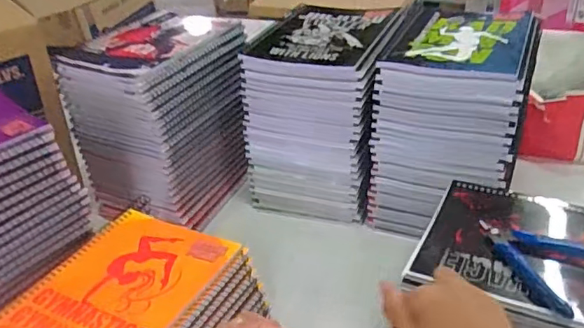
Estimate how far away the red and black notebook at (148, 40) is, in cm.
69.8
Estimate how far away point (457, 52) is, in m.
0.625
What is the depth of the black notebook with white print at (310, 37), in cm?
69.1
